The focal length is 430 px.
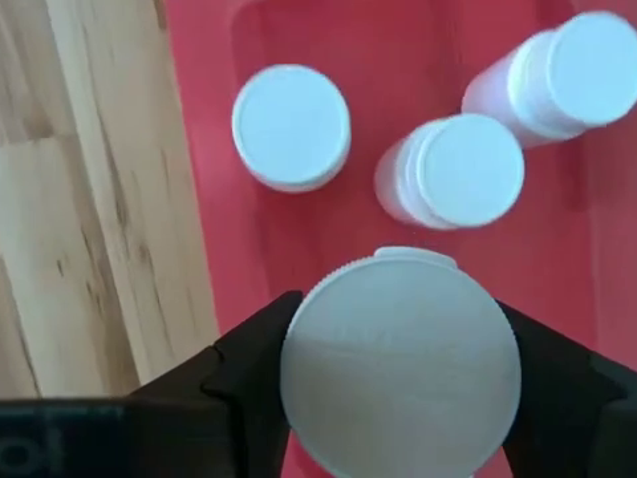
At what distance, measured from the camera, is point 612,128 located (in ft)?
0.62

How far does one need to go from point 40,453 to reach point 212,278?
0.17 metres

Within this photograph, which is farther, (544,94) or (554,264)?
(554,264)

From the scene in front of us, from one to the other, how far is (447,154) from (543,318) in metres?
0.13

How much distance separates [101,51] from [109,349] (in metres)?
0.14

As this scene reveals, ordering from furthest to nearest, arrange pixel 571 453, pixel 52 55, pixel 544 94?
pixel 52 55 → pixel 544 94 → pixel 571 453

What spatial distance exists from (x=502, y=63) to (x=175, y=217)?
155 mm

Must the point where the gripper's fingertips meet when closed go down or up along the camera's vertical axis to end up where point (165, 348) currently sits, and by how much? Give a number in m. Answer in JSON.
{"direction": "down", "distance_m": 0.032}

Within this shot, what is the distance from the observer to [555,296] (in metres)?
0.21

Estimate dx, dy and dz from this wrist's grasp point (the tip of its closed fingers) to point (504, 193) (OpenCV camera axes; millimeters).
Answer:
(41, -35, 26)

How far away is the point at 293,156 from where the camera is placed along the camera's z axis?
13.2cm

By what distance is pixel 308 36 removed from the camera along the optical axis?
19.8 cm

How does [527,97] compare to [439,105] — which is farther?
[439,105]

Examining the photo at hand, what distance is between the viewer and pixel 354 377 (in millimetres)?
79

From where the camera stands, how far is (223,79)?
19.9cm

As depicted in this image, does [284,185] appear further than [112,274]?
No

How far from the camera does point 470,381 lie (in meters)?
0.08

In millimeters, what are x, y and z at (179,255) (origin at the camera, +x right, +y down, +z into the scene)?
(-64, 8, 205)

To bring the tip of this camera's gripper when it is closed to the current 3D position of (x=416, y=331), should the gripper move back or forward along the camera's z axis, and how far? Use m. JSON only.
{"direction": "back", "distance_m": 0.030}

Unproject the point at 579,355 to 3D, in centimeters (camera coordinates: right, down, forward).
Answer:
(4.4, 2.0, 6.8)

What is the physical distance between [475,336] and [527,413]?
17 millimetres

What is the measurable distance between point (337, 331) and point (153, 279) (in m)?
0.15

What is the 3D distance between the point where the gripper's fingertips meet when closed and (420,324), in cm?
3.0

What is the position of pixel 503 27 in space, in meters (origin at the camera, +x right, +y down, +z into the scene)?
(0.089, -0.102, 0.200)

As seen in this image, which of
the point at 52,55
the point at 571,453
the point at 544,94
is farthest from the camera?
the point at 52,55

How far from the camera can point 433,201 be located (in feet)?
0.43

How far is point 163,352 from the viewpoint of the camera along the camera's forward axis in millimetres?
208
